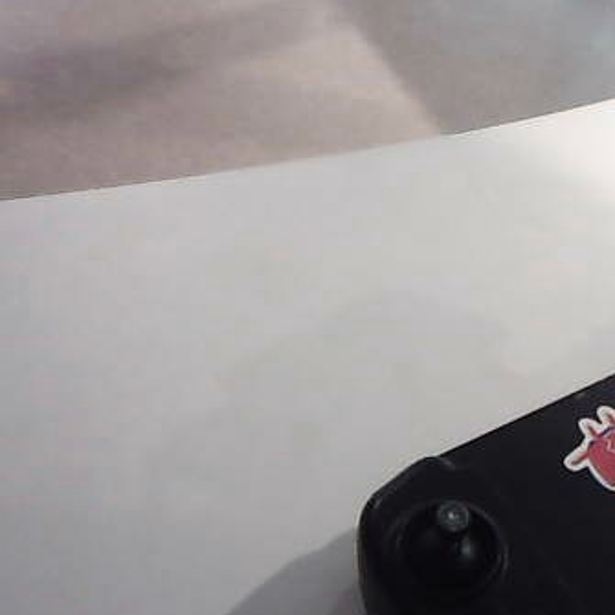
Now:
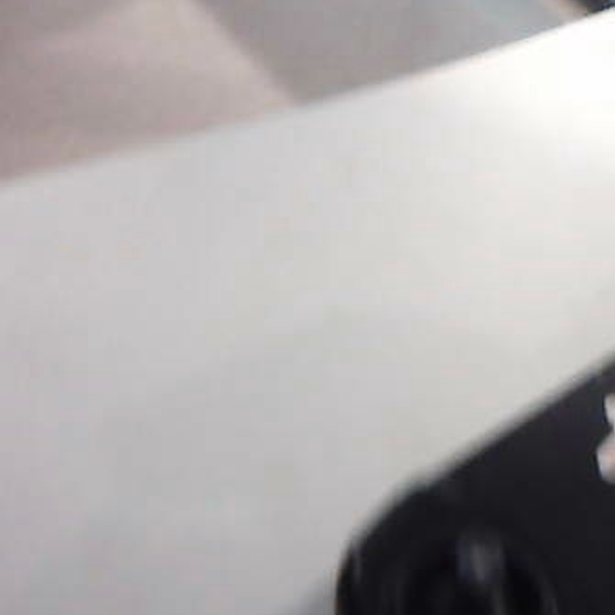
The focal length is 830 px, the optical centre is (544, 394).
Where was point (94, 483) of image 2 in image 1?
[294, 356]
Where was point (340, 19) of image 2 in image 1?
[489, 62]
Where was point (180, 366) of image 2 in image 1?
[352, 294]
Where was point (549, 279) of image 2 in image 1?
[610, 269]
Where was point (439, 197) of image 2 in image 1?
[538, 204]
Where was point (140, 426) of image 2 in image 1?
[324, 327]
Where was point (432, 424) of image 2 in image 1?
[510, 353]
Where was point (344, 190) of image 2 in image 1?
[471, 193]
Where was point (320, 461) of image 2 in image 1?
[434, 364]
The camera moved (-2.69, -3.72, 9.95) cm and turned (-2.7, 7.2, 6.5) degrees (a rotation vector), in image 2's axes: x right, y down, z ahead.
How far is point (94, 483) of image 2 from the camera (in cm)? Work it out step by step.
Match in image 1: (294, 356)
Lens distortion: small
Without the rotation = (294, 356) rotated by (2.7, -7.2, -6.5) degrees = (169, 350)
Parallax in y = 350 - 483 = -133 px
Pixels from centre = 350 - 394 = -44 px
Depth = (focal length · move down - pixels from centre · move ahead) / parallax = (830 · (-3.72) - (-44) · 9.95) / (-133) = (-3087.6 - (-437.8)) / (-133) = -2649.8 / (-133) = 19.9 cm
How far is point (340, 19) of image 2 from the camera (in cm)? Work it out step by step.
Match in image 1: (489, 62)
Lens distortion: small
Without the rotation = (489, 62) rotated by (2.7, -7.2, -6.5) degrees = (339, 24)
Parallax in y = 24 - 19 = 5 px, too small to triangulate
Depth by eye ≈ 153.4 cm
